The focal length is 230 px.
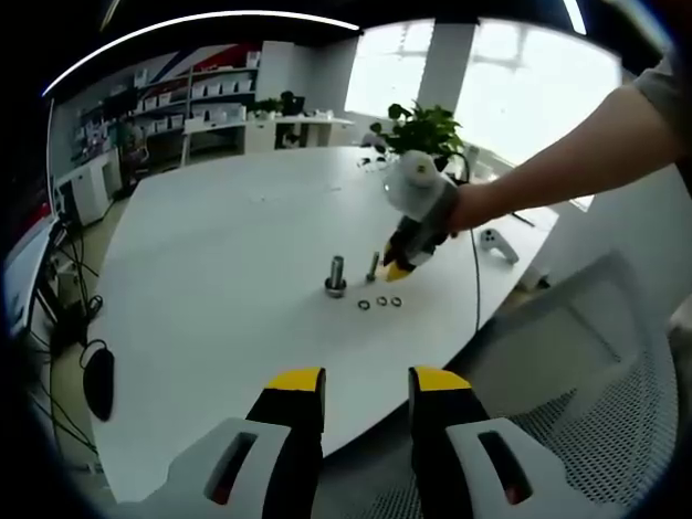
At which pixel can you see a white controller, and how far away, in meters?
(495,244), 0.538 meters

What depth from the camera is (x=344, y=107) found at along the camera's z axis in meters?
3.976

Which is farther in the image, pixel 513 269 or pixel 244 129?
pixel 244 129

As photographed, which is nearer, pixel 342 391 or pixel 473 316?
pixel 342 391

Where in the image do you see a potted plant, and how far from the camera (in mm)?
(420, 129), 870 mm

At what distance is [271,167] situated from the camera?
2.945ft

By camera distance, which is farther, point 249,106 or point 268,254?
point 249,106

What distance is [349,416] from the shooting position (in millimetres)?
229

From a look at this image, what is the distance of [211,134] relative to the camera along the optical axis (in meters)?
4.249

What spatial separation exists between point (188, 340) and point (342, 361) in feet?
0.747

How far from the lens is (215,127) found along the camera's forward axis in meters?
2.343

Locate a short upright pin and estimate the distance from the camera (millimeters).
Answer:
[374,266], 406 millimeters

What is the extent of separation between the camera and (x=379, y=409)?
23.9cm

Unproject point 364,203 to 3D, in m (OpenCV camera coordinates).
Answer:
(0.053, -0.166, 0.686)

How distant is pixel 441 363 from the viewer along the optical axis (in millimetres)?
295

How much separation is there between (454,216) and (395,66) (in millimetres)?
4005

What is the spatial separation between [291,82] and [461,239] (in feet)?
19.515

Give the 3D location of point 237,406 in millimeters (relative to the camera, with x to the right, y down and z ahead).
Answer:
(-133, 173, 217)

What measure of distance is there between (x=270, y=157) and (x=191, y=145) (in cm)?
496.0

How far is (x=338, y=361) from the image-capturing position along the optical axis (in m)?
0.289
